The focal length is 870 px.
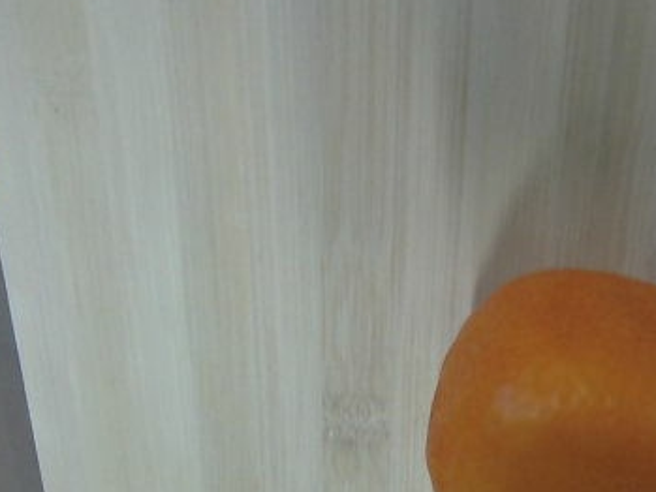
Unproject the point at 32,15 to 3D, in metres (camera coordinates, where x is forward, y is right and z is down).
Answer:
(0.228, -0.072, -0.057)

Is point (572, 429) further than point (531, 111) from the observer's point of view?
No

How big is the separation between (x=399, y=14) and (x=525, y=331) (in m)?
0.080

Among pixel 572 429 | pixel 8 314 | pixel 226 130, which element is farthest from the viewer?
pixel 8 314

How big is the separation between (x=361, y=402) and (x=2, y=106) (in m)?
0.123

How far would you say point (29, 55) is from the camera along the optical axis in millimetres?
233

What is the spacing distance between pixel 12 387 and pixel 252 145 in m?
0.123

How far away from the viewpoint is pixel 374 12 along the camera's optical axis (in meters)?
0.204

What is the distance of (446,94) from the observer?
206 millimetres

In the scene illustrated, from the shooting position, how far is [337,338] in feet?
0.784

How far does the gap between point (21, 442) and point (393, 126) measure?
0.555ft

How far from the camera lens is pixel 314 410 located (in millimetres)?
250

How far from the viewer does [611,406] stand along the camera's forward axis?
0.158m

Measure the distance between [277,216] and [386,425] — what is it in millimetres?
67

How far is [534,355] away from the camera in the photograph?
168 millimetres

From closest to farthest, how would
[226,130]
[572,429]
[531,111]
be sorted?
[572,429] < [531,111] < [226,130]

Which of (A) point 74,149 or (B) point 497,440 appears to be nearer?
(B) point 497,440

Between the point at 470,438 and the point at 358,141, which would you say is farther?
the point at 358,141

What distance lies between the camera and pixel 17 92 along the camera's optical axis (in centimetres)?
23.8

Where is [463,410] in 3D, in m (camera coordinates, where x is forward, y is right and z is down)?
(0.173, 0.027, 0.033)

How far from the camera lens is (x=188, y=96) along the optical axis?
0.737ft

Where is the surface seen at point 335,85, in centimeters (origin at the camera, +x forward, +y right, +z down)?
(21.3, 0.2, -3.9)
